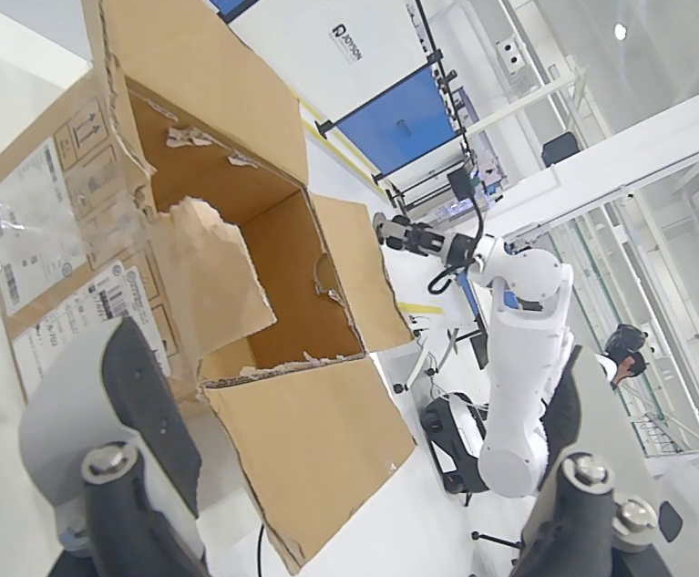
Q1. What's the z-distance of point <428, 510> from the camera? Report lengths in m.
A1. 2.52 meters

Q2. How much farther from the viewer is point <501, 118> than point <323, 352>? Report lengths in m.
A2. 5.61 meters

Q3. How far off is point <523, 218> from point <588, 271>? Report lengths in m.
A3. 1.77 meters

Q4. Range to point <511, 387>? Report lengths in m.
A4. 0.64 meters

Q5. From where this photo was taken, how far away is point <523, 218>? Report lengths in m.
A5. 5.50 meters

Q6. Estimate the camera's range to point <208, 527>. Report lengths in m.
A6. 0.40 meters

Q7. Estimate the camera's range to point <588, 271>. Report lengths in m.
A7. 6.42 meters

